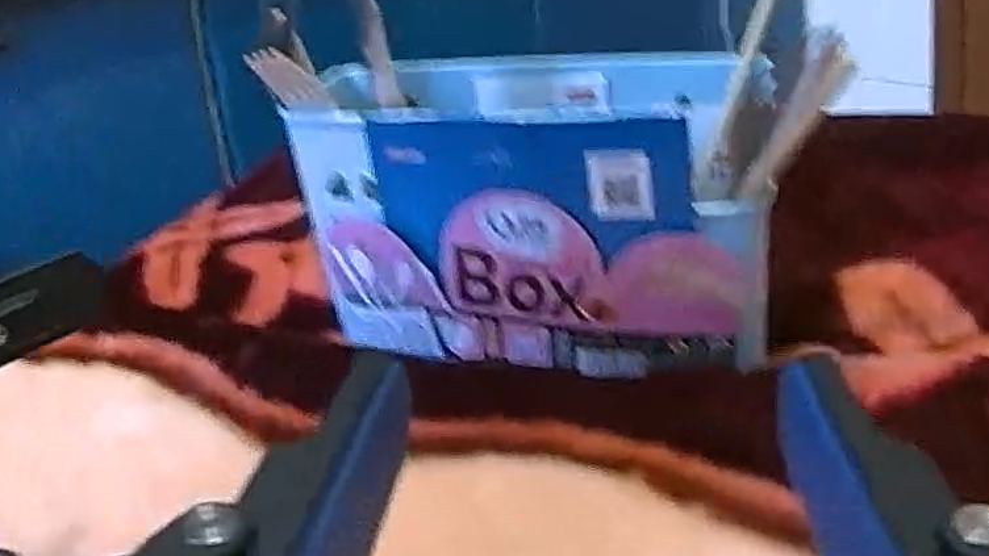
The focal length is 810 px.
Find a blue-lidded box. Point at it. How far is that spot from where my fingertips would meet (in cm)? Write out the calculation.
Where the fingertips would meet: at (596, 387), depth ≈ 12.9 cm
Blue-lidded box: at (518, 216), depth ≈ 28.7 cm
Ahead = object depth − fingertip depth = 28.7 − 12.9 = 15.8 cm
Right of the fingertips ≈ -2.6 cm
Down from the fingertips ≈ -1.8 cm
Total distance = √(ahead² + right² + down²) = √(15.8² + (-2.6)² + (-1.8)²) = 16.1 cm
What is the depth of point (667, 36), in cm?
132.9
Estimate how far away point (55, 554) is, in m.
0.21
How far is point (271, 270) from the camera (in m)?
0.42
